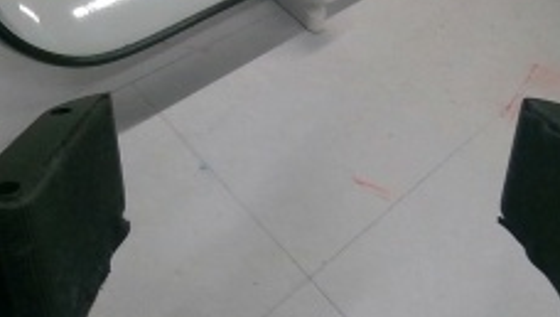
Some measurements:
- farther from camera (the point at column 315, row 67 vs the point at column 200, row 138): the point at column 315, row 67
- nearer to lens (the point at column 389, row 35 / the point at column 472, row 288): the point at column 472, row 288
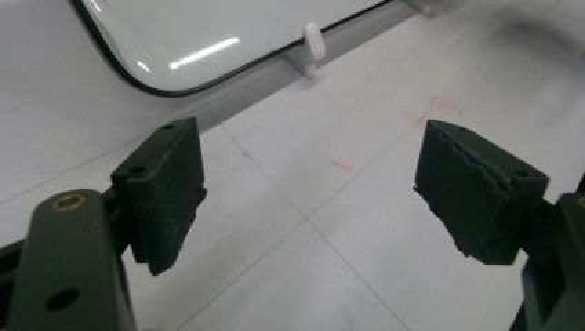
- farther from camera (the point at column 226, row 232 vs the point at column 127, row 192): the point at column 226, row 232
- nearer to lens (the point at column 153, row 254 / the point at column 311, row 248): the point at column 153, row 254
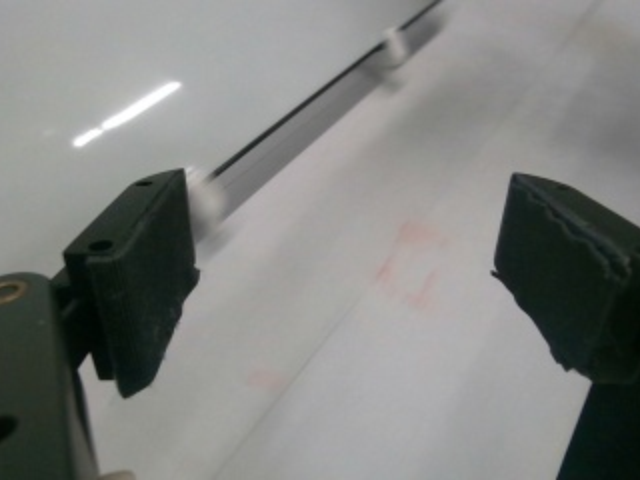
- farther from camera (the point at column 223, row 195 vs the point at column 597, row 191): the point at column 597, row 191
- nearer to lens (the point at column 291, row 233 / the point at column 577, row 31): the point at column 291, row 233
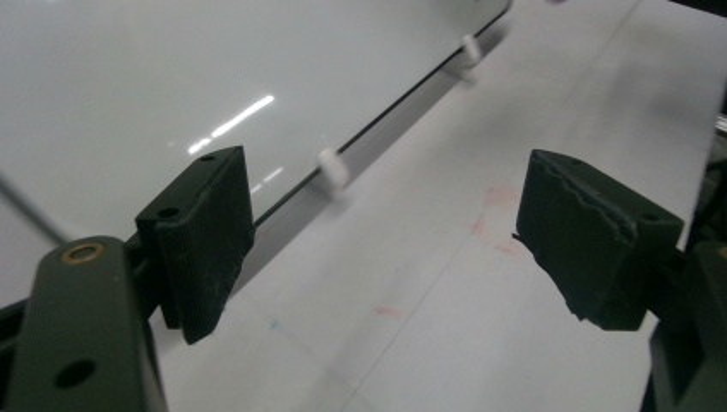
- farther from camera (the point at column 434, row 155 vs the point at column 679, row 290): the point at column 434, row 155
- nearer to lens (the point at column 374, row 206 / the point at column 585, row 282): the point at column 585, row 282
